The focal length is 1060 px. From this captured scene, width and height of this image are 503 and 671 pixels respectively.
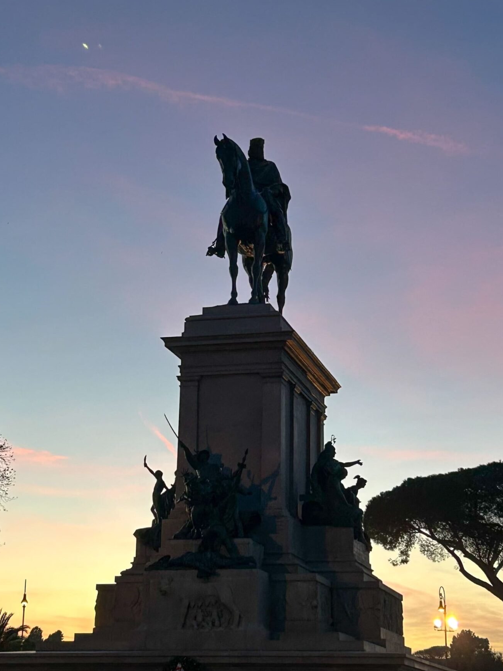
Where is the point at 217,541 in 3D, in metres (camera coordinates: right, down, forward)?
(-0.57, 3.45, 17.71)

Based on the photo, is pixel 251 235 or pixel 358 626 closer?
pixel 358 626

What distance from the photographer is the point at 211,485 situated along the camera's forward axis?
1812cm

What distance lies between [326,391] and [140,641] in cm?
780

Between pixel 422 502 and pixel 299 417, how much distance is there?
23.8 metres

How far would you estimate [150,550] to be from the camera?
20007mm

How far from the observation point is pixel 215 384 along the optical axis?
66.3ft

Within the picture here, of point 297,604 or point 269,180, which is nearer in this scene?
point 297,604

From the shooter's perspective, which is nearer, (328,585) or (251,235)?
(328,585)

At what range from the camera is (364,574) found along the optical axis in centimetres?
1912

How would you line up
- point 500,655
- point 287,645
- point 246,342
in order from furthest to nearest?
point 500,655, point 246,342, point 287,645

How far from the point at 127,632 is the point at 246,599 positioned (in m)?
2.60

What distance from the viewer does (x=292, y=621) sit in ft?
58.3

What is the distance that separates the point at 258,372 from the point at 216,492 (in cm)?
282

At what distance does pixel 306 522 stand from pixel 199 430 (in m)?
2.67

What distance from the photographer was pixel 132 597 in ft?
62.4

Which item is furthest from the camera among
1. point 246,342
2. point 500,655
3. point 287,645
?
point 500,655

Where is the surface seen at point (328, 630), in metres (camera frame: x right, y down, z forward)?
(1.32, 5.05, 18.15)

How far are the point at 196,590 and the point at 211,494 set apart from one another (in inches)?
64.5

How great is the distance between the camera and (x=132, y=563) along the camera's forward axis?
20043 mm

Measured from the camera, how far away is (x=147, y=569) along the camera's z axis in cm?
1811

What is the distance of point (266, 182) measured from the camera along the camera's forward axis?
911 inches

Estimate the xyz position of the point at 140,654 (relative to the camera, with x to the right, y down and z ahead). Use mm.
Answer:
(-1785, 5121, 17047)
